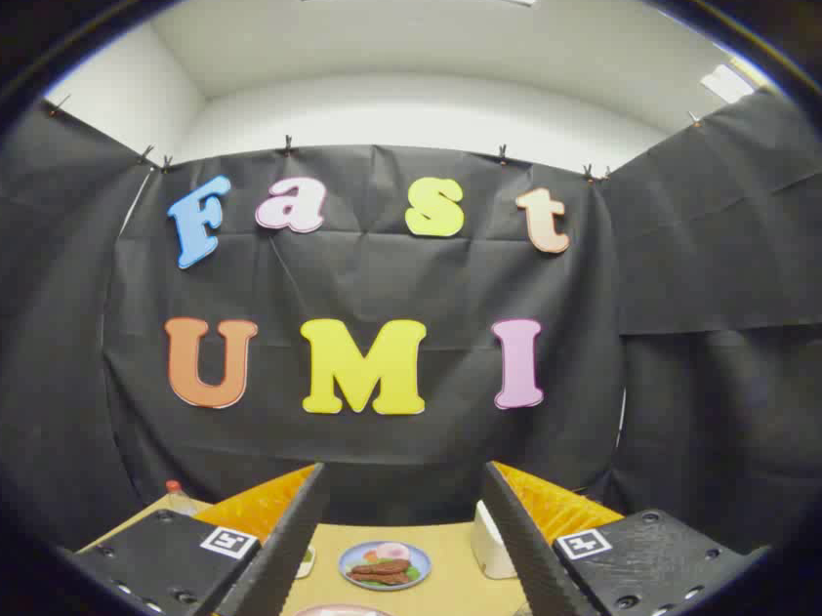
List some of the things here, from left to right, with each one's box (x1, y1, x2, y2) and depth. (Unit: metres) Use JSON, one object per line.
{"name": "black curtain", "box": [104, 145, 624, 524], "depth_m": 0.932}
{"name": "orange letter U", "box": [164, 317, 258, 409], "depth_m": 0.772}
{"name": "yellow letter M", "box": [301, 319, 426, 415], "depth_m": 0.880}
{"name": "white box", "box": [471, 501, 516, 579], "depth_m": 0.476}

